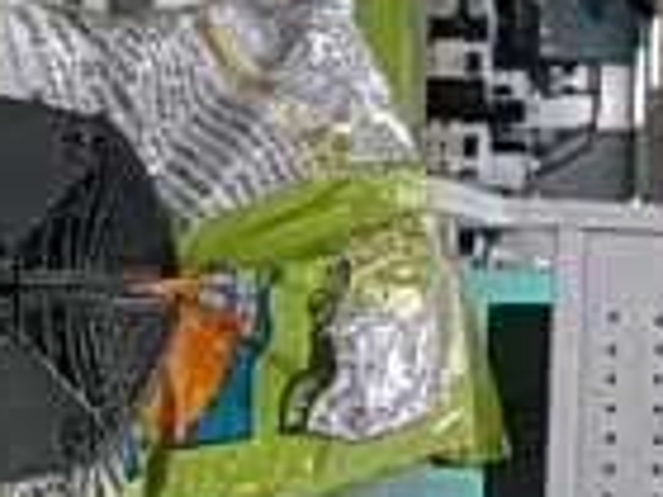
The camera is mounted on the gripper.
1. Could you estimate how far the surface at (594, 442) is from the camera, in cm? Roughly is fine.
53
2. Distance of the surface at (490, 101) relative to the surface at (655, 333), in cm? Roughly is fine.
804
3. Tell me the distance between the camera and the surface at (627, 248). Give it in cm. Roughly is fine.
53
